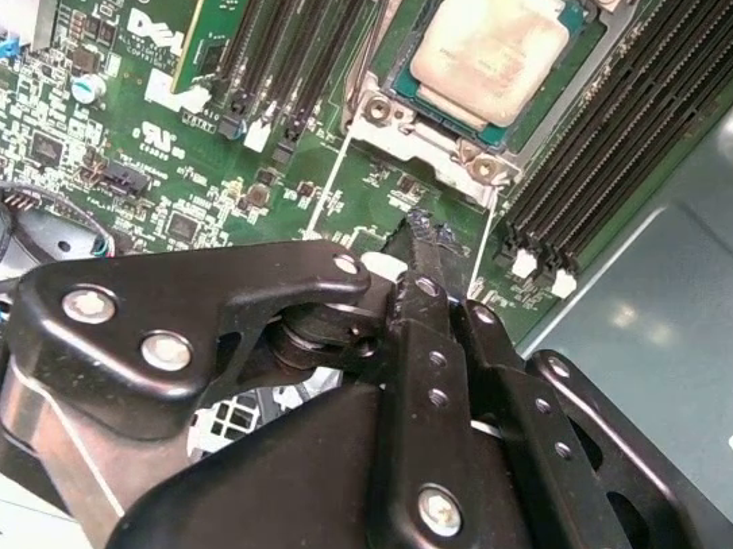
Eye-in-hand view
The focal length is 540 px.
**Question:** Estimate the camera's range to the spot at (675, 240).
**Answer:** I'd estimate 19.3 centimeters.

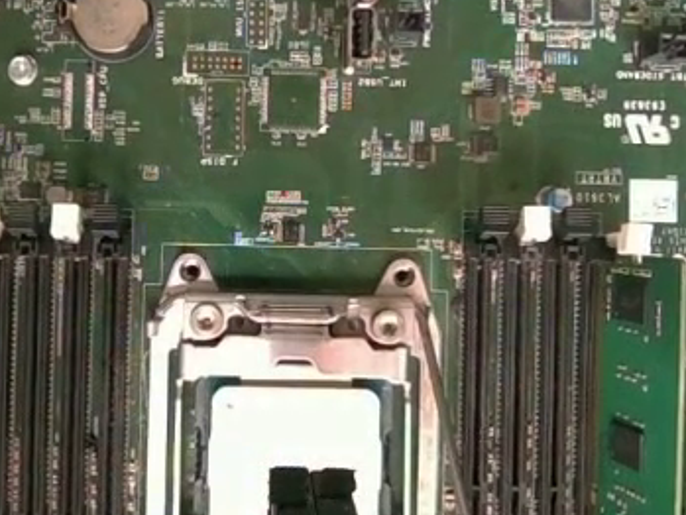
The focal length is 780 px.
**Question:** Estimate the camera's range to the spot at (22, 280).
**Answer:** I'd estimate 19.7 centimeters.

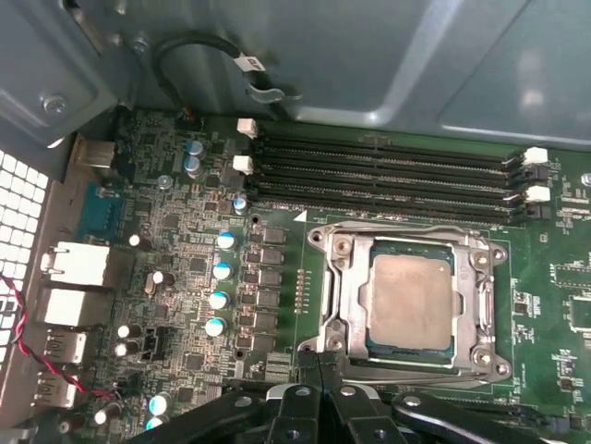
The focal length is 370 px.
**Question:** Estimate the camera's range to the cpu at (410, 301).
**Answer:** I'd estimate 17.4 centimeters.

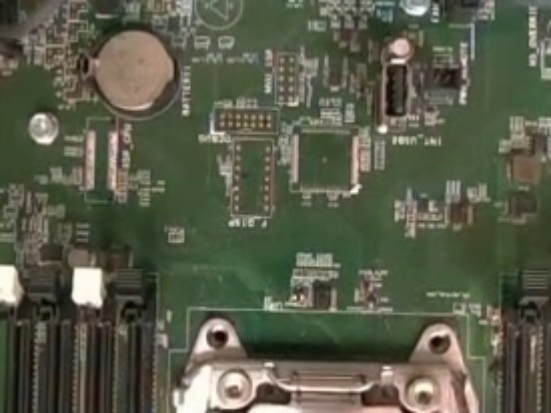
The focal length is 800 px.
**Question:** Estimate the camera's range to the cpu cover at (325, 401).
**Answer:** I'd estimate 19.2 centimeters.

